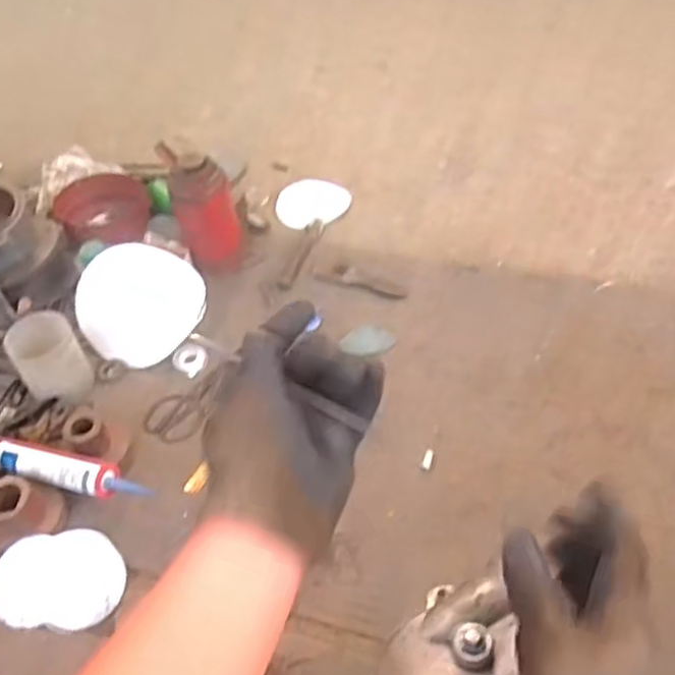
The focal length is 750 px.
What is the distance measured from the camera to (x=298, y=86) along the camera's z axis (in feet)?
7.16

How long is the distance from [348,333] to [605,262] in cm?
54.6

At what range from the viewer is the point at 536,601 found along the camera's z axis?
43.0 centimetres

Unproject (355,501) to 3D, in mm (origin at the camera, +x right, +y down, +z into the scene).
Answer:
(29, 260, 1181)

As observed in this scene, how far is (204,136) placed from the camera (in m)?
2.01

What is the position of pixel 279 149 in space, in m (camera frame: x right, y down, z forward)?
(-0.149, -0.485, 1.942)

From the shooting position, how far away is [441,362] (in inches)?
53.73

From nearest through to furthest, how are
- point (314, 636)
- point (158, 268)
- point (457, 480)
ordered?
point (314, 636) → point (457, 480) → point (158, 268)

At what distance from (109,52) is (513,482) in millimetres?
1899

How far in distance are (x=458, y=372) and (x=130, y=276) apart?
25.73 inches

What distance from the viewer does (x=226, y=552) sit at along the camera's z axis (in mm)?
410

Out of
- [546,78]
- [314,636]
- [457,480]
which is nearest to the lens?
[314,636]

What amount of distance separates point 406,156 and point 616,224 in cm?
52.3

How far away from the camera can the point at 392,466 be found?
122.1 cm

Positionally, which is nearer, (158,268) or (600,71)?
(158,268)

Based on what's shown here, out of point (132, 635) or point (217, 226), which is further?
point (217, 226)

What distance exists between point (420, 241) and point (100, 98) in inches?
46.46

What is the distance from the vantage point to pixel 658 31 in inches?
89.17

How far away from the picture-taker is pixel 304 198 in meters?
1.73

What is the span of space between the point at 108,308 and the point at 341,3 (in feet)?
5.20

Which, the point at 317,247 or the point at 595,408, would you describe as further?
the point at 317,247

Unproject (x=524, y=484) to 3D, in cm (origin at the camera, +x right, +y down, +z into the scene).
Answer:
(30.1, 23.5, 119.1)

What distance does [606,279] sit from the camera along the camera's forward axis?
4.773ft
